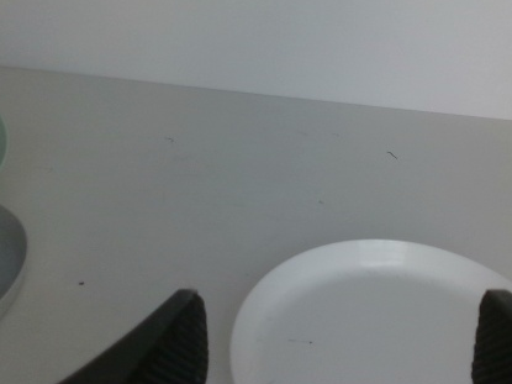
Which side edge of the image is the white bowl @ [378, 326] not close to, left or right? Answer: left
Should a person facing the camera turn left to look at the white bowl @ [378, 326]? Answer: yes
